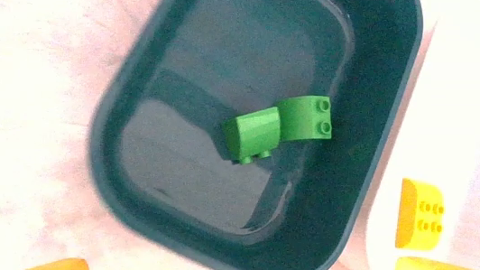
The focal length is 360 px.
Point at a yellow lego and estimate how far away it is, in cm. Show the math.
Pixel: (419, 231)
Edges: (417, 249), (425, 183)
Size in the image = sqrt((425 - 417)^2 + (249 - 183)^2) = 66 px
Real size: about 5.7 cm
Distance from the camera = focal length * real size / size in the image = 360 * 5.7 / 66 = 31.1 cm
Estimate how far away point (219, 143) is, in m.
0.260
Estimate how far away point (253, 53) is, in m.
0.275
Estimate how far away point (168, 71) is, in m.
0.249
